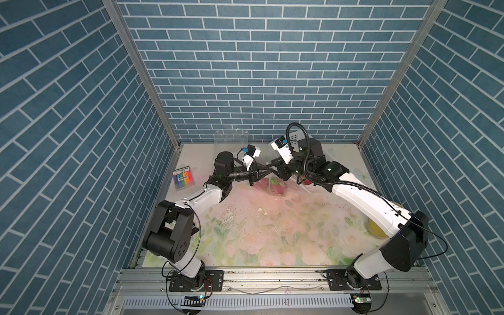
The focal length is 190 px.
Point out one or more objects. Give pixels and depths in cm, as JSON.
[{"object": "aluminium front rail", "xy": [247, 291], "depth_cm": 73.6}]
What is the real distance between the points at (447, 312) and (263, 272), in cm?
67.7
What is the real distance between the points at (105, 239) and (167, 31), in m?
0.832
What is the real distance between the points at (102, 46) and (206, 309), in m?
1.014
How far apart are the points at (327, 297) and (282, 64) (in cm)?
98.1
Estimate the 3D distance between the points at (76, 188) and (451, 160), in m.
1.232
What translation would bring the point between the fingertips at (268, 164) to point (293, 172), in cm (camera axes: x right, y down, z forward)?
8.1, 2.6, -9.3
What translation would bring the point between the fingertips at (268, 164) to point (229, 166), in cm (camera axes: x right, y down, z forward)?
-14.4, 0.3, -7.0
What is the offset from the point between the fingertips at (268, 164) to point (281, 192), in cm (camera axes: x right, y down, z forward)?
6.3, 12.9, 13.0
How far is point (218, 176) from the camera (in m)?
0.696
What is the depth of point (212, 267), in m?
0.792
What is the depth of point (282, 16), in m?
0.745
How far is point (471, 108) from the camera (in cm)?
61.1
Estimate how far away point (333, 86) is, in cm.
97.2
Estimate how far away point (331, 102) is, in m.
1.043
